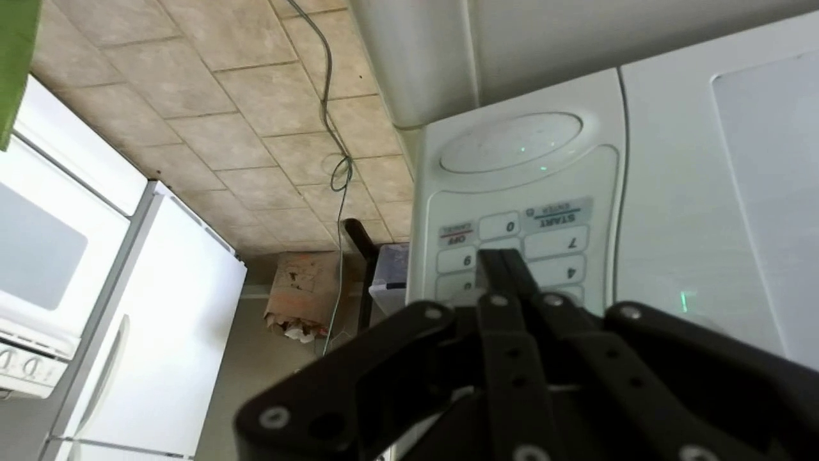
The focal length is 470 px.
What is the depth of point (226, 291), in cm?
254.9
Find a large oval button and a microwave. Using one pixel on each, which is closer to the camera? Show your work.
Large oval button: at (507, 143), depth: about 20.7 cm
Microwave: at (635, 173), depth: about 17.7 cm
Compare the depths: 17.7 < 20.7
Closer to the camera: microwave
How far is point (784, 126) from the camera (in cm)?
16.5
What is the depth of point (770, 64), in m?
0.178
